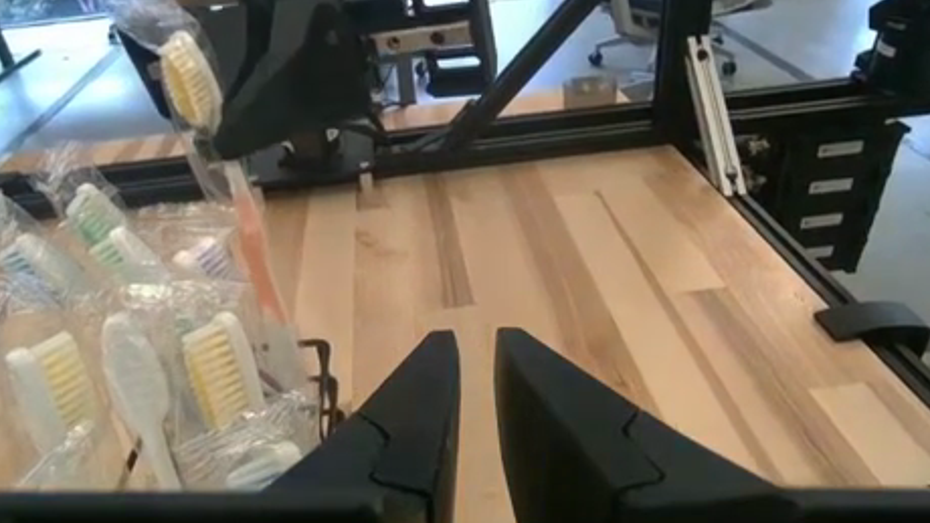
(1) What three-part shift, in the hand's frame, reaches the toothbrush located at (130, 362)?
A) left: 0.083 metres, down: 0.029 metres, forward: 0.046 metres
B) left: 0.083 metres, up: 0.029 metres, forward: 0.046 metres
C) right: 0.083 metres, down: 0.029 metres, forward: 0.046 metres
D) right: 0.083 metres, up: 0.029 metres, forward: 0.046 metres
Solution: A
